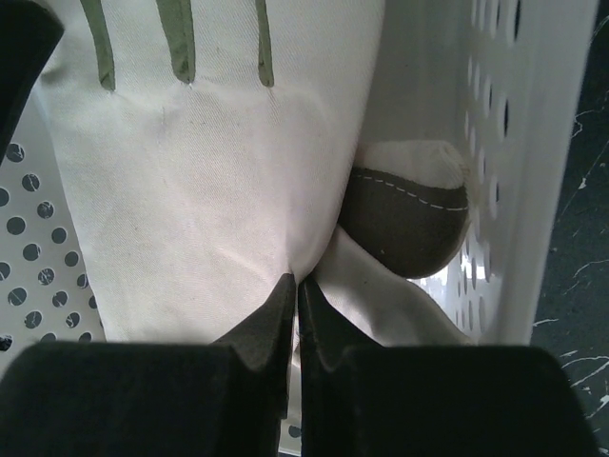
Would turning the camera left swing it away from or toward the white slotted storage basket at (455,81)?
Away from.
Is a leftward sweep from the image centre the one that risks meeting the white slotted storage basket at (455,81)?
No.
